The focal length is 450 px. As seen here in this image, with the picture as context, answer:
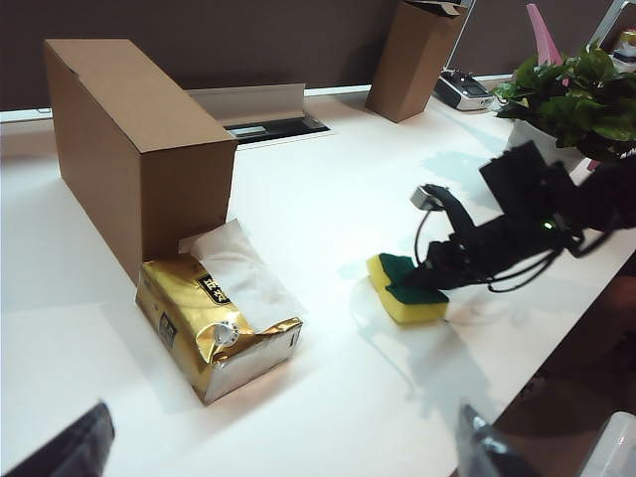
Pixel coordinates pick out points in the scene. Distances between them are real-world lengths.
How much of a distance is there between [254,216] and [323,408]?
0.297 m

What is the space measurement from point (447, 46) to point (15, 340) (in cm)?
99.2

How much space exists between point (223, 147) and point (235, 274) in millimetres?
122

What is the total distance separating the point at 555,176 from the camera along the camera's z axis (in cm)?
44.9

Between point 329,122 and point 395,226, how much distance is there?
348mm

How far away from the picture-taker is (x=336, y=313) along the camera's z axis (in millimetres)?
527

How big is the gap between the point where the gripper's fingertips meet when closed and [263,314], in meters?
0.328

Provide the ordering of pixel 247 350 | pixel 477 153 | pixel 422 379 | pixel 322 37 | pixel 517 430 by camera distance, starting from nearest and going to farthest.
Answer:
pixel 247 350
pixel 422 379
pixel 322 37
pixel 477 153
pixel 517 430

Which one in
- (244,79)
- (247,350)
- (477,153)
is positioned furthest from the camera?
(477,153)

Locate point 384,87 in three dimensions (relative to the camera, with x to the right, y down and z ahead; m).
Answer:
(0.132, -0.350, 1.042)

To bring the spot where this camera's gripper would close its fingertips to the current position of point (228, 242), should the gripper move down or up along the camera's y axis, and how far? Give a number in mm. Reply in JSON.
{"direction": "up", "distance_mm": 35}

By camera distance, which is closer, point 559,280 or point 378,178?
point 559,280

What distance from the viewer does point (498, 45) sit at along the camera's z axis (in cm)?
148.0

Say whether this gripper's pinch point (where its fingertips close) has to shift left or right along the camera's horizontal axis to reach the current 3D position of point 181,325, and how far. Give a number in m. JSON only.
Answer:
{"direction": "left", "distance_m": 0.118}

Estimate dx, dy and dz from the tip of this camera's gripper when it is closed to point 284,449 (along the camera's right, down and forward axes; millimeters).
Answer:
(-26, 141, 291)

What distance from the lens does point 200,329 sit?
38.8cm

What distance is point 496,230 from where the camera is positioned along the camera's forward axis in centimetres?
49.5

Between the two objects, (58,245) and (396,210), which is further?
(396,210)

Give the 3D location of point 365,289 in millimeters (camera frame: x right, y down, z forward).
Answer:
(49, 63, 573)

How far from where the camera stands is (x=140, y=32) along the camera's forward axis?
677mm

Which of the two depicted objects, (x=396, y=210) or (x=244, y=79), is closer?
(x=396, y=210)

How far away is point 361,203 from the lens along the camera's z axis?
73.5 centimetres

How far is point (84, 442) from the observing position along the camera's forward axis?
8.1 cm

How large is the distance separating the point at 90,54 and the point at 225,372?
35.8 cm

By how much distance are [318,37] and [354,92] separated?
236mm

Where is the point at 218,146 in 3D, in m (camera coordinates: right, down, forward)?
(-0.098, -0.084, 0.407)

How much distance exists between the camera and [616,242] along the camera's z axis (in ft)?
2.892
